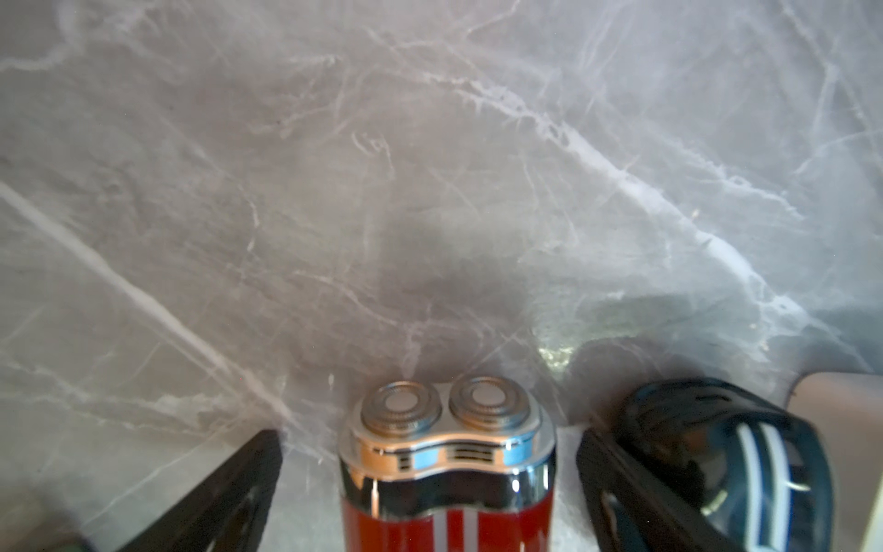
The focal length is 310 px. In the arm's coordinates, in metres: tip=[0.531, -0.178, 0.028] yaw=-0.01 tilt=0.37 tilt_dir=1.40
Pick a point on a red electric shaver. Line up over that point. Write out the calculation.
Red electric shaver: pixel (447, 458)
Where the gripper would land: (432, 446)
Gap right in the image ≈ 0.002 m
Gap up in the image ≈ 0.014 m (as if seen from straight overhead; perspective puts the point's pixel below the landing spot)
Image right, in the arm's axes = (cos(yaw), sin(yaw)) = (cos(-0.01), sin(-0.01)) = (1.000, -0.010)
Image up, in the arm's axes = (-sin(yaw), cos(yaw)) = (0.010, 1.000)
Move = gap right × image right + gap up × image up = 0.002 × (1.000, -0.010) + 0.014 × (0.010, 1.000) = (0.002, 0.014) m
Target = tip + move = (0.531, -0.178) + (0.002, 0.014) = (0.533, -0.164) m
Distance to move = √(0.002² + 0.014²) = 0.014 m
Lined up to begin with (within 0.02 m)? 0.014 < 0.02, so yes
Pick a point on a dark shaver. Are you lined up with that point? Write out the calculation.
Dark shaver: pixel (716, 458)
Where the gripper would land: (432, 446)
Gap right in the image ≈ 0.068 m
Gap up in the image ≈ 0.011 m (as if seen from straight overhead; perspective puts the point's pixel below the landing spot)
Image right, in the arm's axes = (cos(yaw), sin(yaw)) = (cos(-0.01), sin(-0.01)) = (1.000, -0.010)
Image up, in the arm's axes = (-sin(yaw), cos(yaw)) = (0.010, 1.000)
Move = gap right × image right + gap up × image up = 0.068 × (1.000, -0.010) + 0.011 × (0.010, 1.000) = (0.068, 0.010) m
Target = tip + move = (0.531, -0.178) + (0.068, 0.010) = (0.599, -0.168) m
Distance to move = √(0.068² + 0.010²) = 0.069 m
Lined up (within 0.02 m)? 0.069 ≥ 0.02, so no
